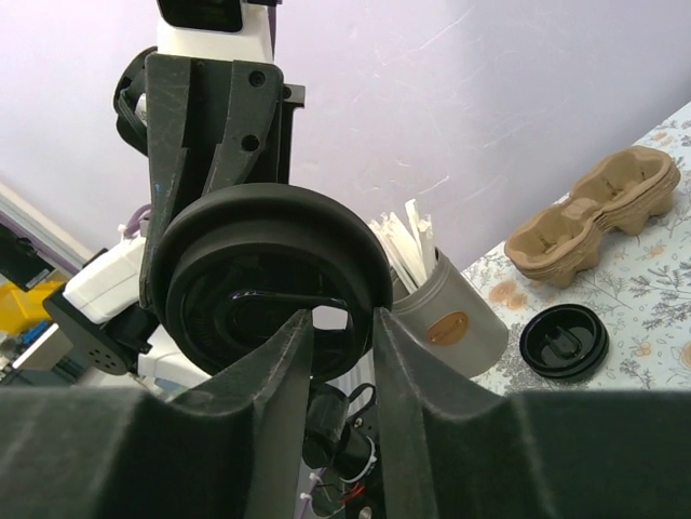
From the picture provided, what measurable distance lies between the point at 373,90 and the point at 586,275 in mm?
415

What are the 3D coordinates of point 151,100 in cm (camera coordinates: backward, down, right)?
(-19.5, -7.6, -9.0)

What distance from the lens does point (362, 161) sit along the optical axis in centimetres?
71.7

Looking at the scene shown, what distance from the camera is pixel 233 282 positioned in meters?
0.143

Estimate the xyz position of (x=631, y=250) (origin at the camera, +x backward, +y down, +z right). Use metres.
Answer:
(-0.524, -0.017, 0.356)

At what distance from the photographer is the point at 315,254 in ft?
0.432

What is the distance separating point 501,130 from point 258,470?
74.0 cm

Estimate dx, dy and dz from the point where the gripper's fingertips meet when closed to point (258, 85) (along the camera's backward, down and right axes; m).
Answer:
(-0.052, -0.104, -0.040)

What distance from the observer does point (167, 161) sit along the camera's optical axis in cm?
18.5

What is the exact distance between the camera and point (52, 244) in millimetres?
742

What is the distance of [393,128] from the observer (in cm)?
69.6

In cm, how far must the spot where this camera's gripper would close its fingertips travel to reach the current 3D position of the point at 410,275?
43.8

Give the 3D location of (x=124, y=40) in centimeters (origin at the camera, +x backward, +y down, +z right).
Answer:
(-62.4, -33.3, -32.9)

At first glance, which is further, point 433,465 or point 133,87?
point 133,87

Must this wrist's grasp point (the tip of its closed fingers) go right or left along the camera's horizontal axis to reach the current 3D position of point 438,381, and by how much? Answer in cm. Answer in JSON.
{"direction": "right", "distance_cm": 2.0}

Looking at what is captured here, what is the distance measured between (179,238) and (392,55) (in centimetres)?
61.5

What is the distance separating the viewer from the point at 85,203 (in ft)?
2.373

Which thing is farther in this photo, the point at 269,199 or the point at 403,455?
the point at 269,199

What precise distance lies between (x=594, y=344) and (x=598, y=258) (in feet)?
0.513

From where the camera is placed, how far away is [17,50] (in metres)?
0.626

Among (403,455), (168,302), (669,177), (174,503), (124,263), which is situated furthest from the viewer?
(669,177)

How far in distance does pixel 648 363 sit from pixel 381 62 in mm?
536

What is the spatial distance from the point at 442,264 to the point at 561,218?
0.661ft

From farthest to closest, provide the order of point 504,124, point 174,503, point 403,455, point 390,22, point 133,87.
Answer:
point 504,124, point 390,22, point 133,87, point 403,455, point 174,503

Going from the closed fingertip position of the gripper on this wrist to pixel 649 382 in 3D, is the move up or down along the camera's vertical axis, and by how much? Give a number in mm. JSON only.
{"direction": "down", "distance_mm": 92}

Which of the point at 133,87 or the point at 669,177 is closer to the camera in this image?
the point at 133,87

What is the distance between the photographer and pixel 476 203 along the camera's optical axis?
75.0 centimetres
